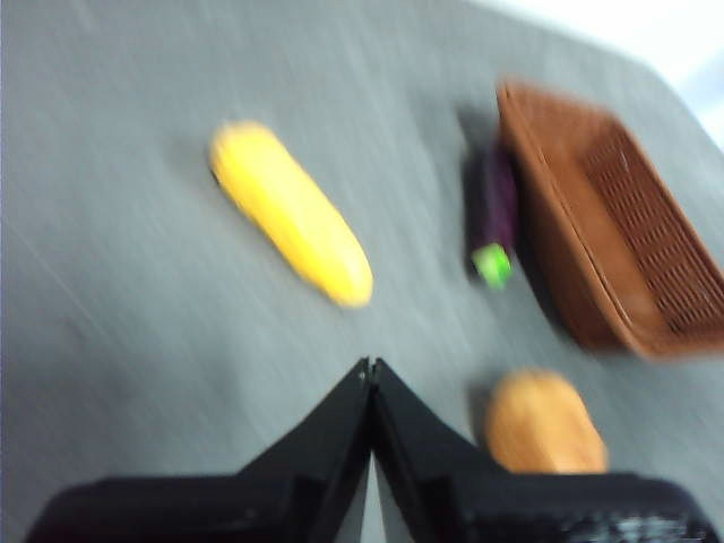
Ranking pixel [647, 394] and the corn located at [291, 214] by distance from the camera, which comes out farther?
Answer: Pixel [647, 394].
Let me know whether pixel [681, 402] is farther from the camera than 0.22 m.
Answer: Yes.
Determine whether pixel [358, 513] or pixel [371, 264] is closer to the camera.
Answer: Pixel [358, 513].
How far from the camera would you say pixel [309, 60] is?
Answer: 0.484 m.
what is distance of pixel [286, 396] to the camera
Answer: 0.283 m.
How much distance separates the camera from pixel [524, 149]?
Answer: 0.435 m.
